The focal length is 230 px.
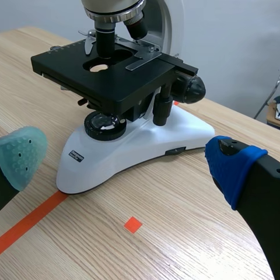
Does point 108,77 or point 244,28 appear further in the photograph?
point 244,28

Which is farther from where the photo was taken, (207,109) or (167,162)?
(207,109)

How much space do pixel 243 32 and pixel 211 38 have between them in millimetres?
167

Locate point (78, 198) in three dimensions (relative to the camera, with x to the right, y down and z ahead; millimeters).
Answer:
(-94, 90, 352)

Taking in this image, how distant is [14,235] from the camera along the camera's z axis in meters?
0.30

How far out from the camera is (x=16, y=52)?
685 mm

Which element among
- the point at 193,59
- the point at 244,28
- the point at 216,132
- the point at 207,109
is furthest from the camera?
the point at 193,59

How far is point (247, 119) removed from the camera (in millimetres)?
550

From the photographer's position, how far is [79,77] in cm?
25.0

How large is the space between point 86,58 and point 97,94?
78 mm

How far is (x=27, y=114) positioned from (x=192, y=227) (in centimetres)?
39.3

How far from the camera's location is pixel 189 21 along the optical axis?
120.0 centimetres

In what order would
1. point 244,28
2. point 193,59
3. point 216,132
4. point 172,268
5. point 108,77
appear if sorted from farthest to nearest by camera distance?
point 193,59
point 244,28
point 216,132
point 172,268
point 108,77

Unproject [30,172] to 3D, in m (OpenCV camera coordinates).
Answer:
(-0.052, 0.015, 0.108)

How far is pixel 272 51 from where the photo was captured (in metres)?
1.24

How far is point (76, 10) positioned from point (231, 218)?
1335 millimetres

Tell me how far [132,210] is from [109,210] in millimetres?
33

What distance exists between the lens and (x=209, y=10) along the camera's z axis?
1148 mm

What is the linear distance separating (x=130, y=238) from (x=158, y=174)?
0.12m

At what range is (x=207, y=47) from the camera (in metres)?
1.28

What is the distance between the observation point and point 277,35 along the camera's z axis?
1181 millimetres

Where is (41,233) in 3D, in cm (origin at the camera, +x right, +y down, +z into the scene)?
(-13.3, 12.6, 30.8)

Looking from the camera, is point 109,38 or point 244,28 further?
point 244,28
